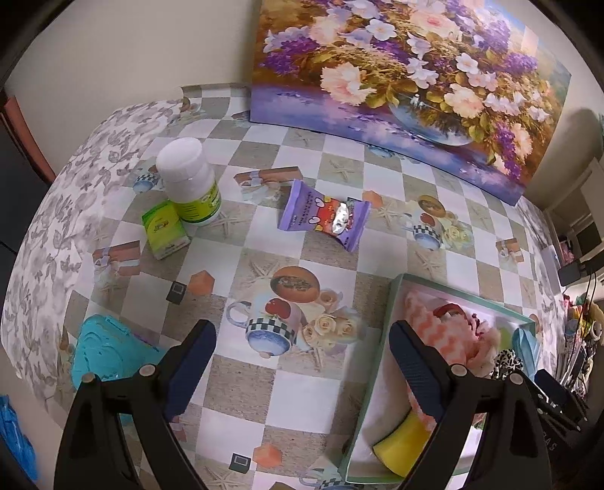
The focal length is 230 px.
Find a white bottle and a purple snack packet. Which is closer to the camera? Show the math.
White bottle: at (185, 170), depth ≈ 18.2 cm
Purple snack packet: at (309, 210), depth ≈ 25.2 cm
Compare the depths: 18.2 < 25.2
Closer to the camera: white bottle
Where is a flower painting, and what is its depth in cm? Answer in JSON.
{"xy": [351, 74], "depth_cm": 26.4}
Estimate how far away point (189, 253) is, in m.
0.250
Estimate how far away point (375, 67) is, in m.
0.247
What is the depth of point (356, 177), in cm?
31.5
